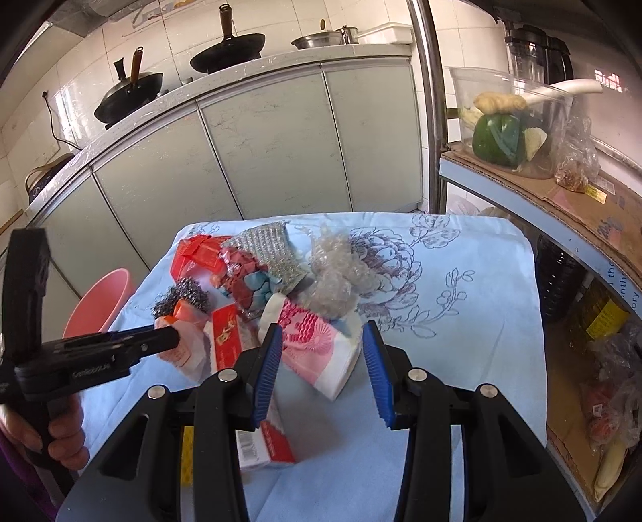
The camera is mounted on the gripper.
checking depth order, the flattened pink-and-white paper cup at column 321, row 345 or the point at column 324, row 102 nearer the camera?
Pretty sure it's the flattened pink-and-white paper cup at column 321, row 345.

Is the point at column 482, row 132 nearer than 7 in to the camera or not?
No

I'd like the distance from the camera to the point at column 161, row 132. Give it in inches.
About 20.7 in.

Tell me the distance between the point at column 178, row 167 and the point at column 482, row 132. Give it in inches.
About 29.7 in.

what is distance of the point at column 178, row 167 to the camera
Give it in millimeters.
That's 607 mm.

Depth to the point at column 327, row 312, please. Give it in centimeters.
About 20.2 cm from the camera.

